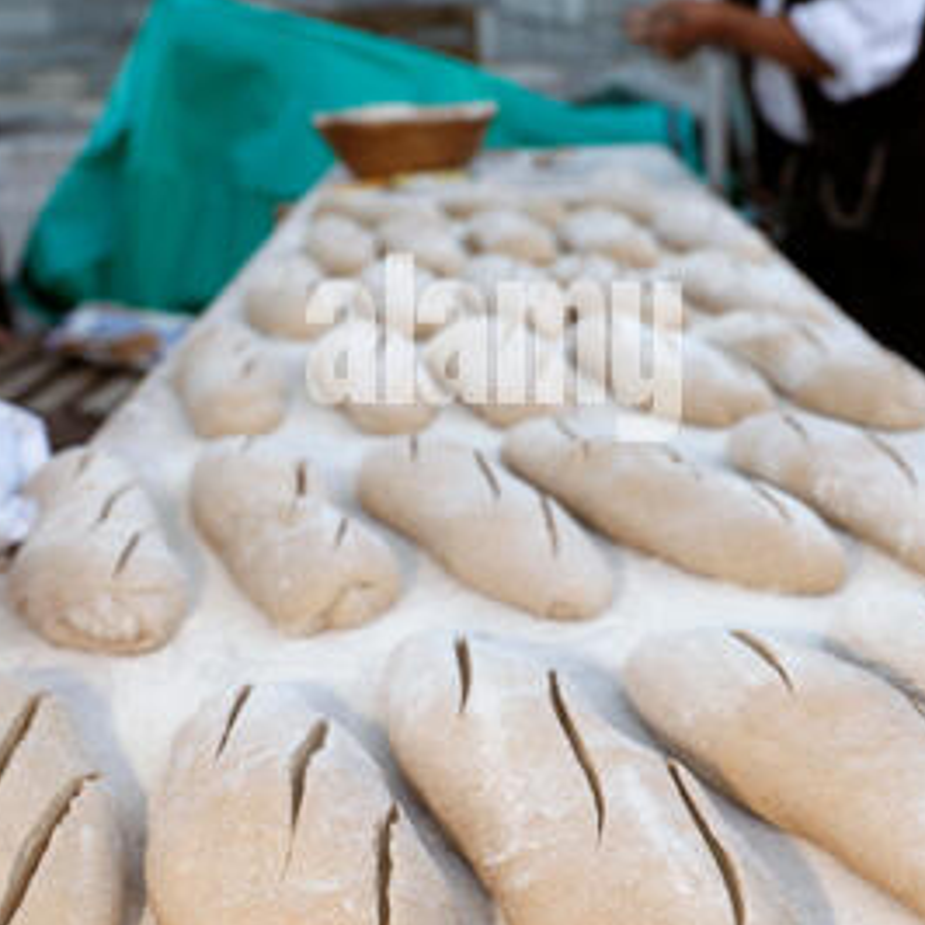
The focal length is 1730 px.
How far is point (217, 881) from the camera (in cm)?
130.3
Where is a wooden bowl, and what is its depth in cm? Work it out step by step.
Pixel: (405, 137)
Edge pixels: (328, 144), (488, 126)
Size in pixels = sqrt((488 - 328)^2 + (144 - 126)^2) = 161 px
Real size ≈ 26.3 cm
Depth = focal length * real size / size in pixels = 1730 * 26.3 / 161 = 282.6 cm
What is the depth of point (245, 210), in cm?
379.7
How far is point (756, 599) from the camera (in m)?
1.56
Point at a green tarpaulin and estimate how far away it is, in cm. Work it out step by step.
Pixel: (245, 144)
Edge pixels: (43, 213), (683, 116)
Size in pixels = sqrt((683 - 43)^2 + (213 - 116)^2) = 647 px
Real size ≈ 143.2 cm
Depth = focal length * real size / size in pixels = 1730 * 143.2 / 647 = 382.9 cm
